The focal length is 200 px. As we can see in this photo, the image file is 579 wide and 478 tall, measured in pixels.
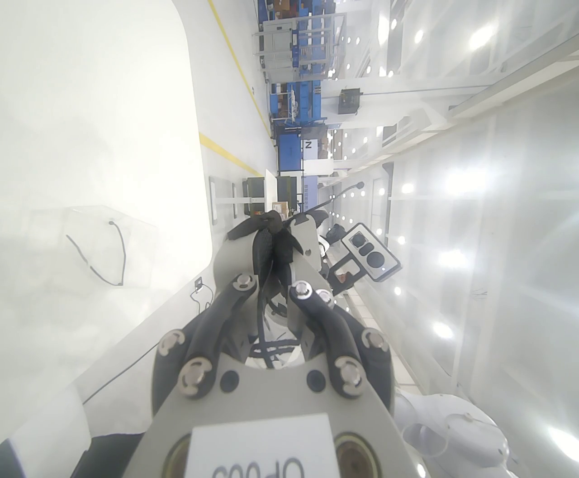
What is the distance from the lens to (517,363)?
3.020 meters

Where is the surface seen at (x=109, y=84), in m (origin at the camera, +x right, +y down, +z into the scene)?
(-0.232, -0.210, 0.277)

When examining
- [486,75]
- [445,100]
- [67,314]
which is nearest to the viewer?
[67,314]

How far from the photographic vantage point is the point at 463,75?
12.871ft

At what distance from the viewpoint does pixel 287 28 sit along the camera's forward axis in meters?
4.395

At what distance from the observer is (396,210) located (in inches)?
215.80

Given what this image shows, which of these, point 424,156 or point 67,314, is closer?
point 67,314

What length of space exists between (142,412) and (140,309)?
141.7cm

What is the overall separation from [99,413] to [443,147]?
6226 mm

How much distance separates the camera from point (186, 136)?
0.466 m

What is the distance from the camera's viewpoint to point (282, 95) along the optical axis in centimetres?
551.4

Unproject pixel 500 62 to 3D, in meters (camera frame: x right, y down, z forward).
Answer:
(3.725, -2.928, 3.378)

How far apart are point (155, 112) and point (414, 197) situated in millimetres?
5853

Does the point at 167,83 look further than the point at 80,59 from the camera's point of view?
Yes

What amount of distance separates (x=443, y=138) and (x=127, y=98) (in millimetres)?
5870

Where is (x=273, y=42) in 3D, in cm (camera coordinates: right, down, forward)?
(-10.3, -434.0, 450.1)

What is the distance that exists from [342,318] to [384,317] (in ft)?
21.582

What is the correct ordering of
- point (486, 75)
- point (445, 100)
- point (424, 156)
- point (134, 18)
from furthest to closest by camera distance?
point (424, 156) → point (445, 100) → point (486, 75) → point (134, 18)

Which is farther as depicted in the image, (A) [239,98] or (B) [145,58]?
(A) [239,98]

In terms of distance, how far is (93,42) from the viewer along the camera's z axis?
25.4 cm

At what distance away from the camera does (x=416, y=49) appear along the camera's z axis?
14.808 feet

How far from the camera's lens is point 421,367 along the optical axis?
4.470 meters

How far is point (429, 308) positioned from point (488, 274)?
1.384m
